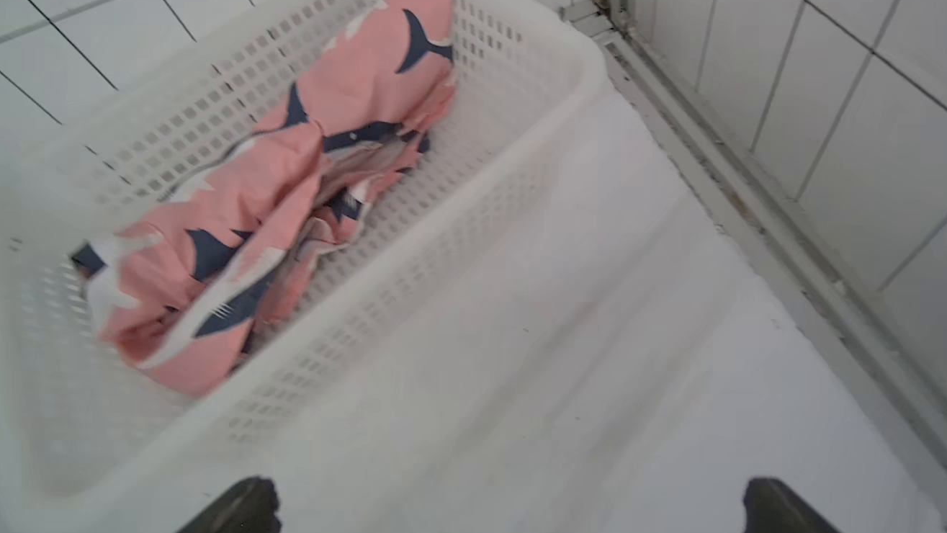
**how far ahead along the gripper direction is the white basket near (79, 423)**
Something like 11.3 cm.

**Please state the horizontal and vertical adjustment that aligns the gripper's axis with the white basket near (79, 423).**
Move the gripper 22.3 cm to the left and 10.4 cm down.

